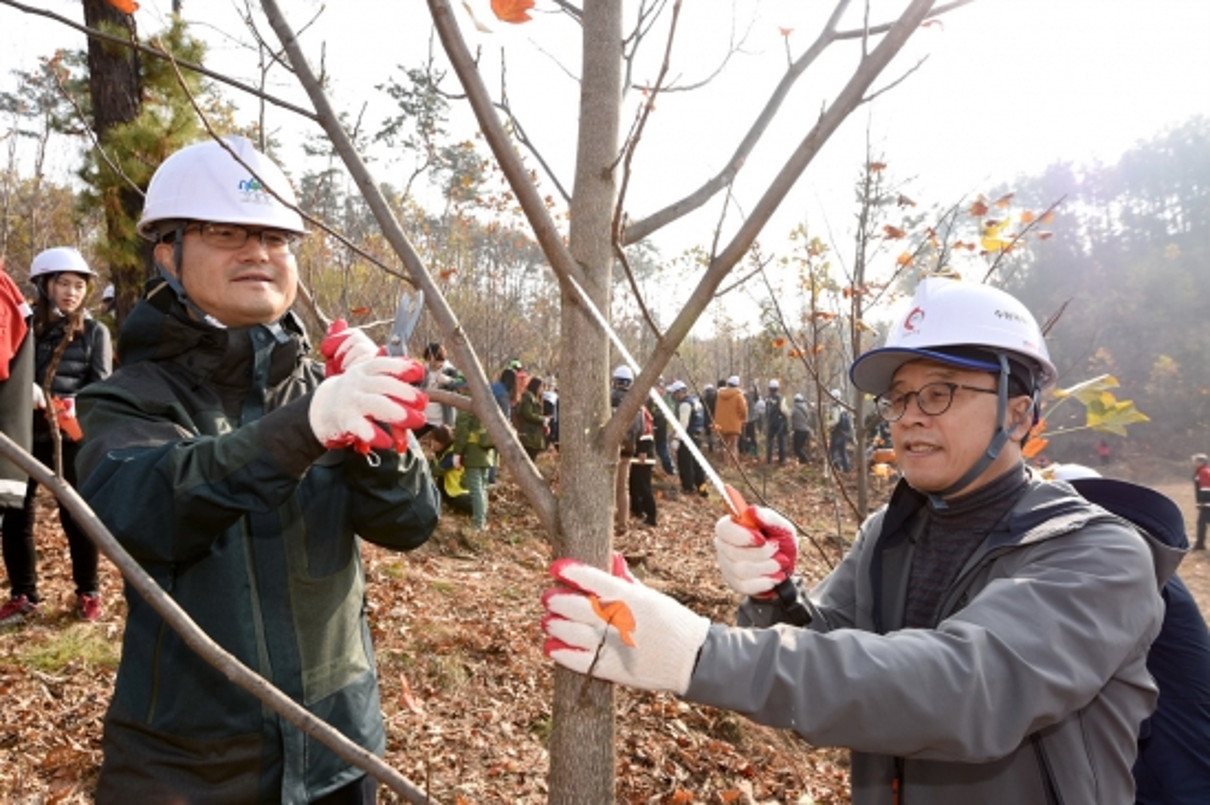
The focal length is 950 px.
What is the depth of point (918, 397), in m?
1.34
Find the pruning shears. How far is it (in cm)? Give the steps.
Pixel: (399, 350)
Endpoints: (397, 451), (408, 291)
Size in the image = √((408 − 397)² + (451 − 291)²) = 160 px
Physical size ≈ 21.7 cm
Depth = focal length × physical size ÷ size in the image = 950 × 21.7 ÷ 160 = 128.8 cm
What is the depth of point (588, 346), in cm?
124.0
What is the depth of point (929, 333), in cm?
133.3
